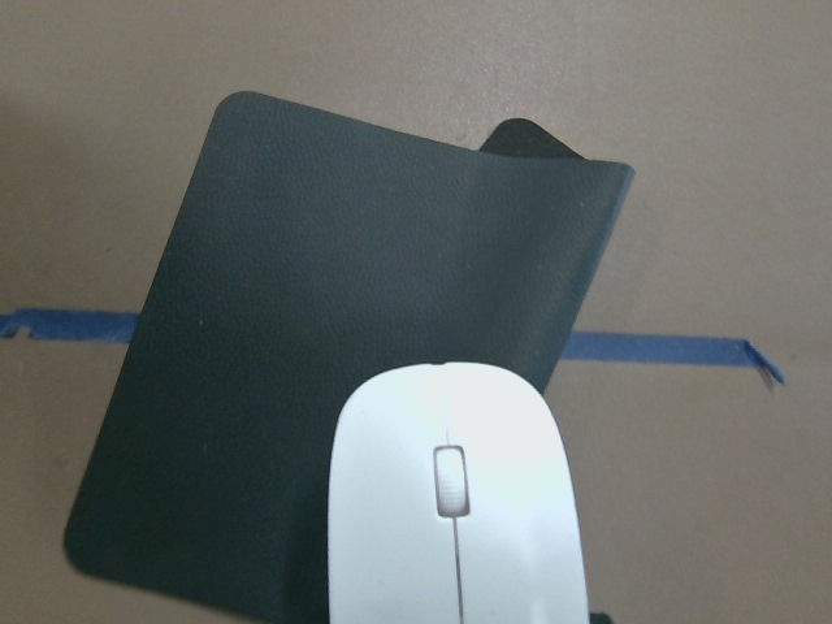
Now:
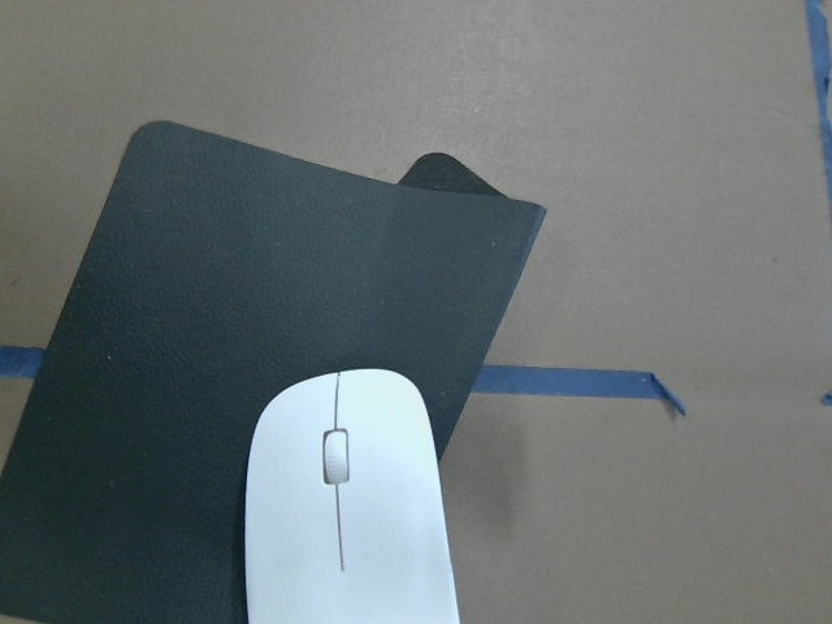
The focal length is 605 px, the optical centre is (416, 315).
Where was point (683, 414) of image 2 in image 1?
[781, 382]
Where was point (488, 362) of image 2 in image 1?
[576, 328]
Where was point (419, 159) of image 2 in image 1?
[499, 125]
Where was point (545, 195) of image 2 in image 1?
[627, 159]
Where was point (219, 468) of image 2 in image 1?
[310, 432]
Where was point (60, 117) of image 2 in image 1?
[147, 89]
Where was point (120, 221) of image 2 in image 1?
[208, 190]
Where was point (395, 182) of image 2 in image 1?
[477, 148]
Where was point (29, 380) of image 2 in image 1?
[123, 345]
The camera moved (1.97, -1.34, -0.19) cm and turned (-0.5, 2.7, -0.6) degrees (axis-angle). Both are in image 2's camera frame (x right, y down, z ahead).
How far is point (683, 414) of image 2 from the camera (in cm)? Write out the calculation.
Match in image 1: (781, 382)
Lens distortion: small
Corrected for the turn = (781, 382) rotated by (0.5, -2.7, 0.6) degrees = (742, 379)
Disparity in x = 742 - 683 = 59 px
Pixels from centre = 742 - 416 = 326 px
Depth = (focal length * move right - pixels from centre * move ahead) / disparity = (605 * 1.97 - 326 * (-0.19)) / 59 = (1191.85 - (-61.94)) / 59 = 1253.79 / 59 = 21.3 cm
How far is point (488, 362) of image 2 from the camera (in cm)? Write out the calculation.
Match in image 1: (576, 328)
Lens distortion: small
Corrected for the turn = (576, 328) rotated by (0.5, -2.7, 0.6) degrees = (546, 324)
Disparity in x = 546 - 488 = 58 px
Pixels from centre = 546 - 416 = 130 px
Depth = (focal length * move right - pixels from centre * move ahead) / disparity = (605 * 1.97 - 130 * (-0.19)) / 58 = (1191.85 - (-24.7)) / 58 = 1216.55 / 58 = 21.0 cm
